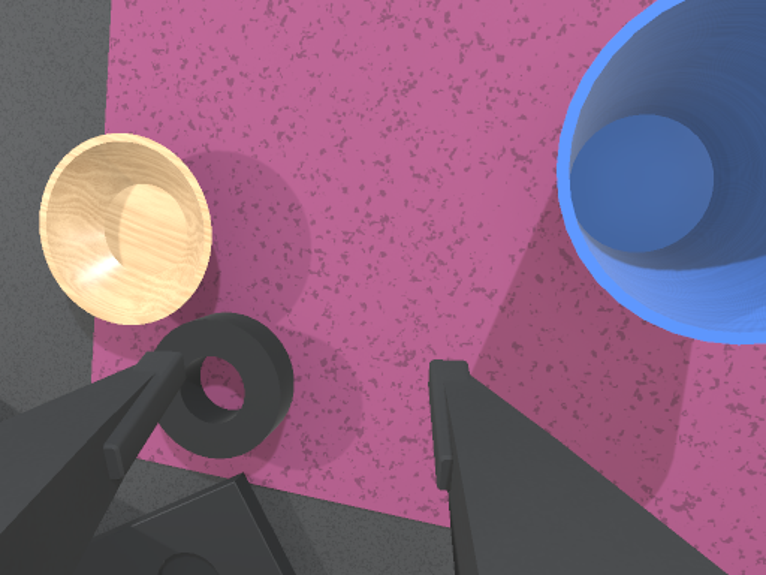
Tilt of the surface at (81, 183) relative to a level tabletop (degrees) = 43
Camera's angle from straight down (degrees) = 13
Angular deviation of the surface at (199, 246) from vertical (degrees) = 48
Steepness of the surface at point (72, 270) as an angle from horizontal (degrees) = 46
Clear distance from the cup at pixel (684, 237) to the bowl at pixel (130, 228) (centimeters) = 15
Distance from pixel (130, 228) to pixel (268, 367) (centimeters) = 10
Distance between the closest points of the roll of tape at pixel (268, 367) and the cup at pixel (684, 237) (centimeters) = 14
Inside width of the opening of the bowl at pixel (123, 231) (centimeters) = 8
